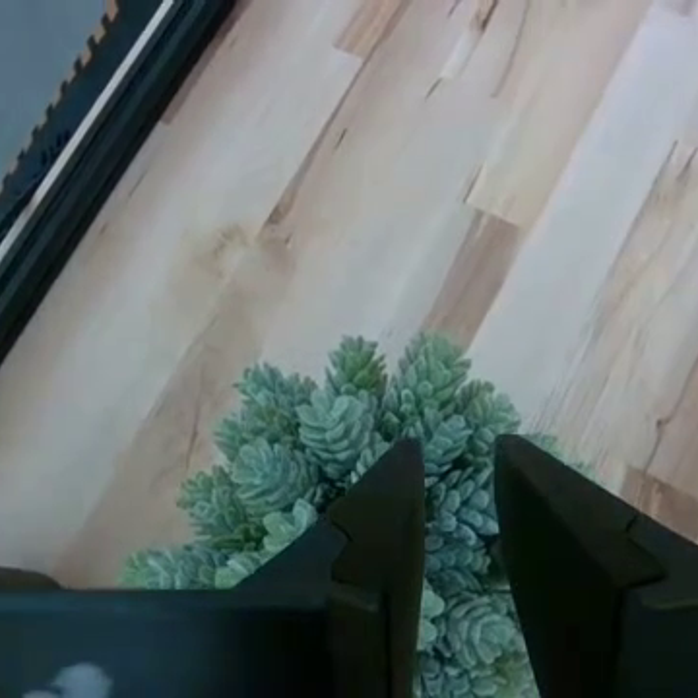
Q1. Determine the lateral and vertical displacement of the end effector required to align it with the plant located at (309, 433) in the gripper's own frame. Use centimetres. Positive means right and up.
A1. [-3.6, -2.6]

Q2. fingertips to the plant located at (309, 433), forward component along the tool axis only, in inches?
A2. 2.5

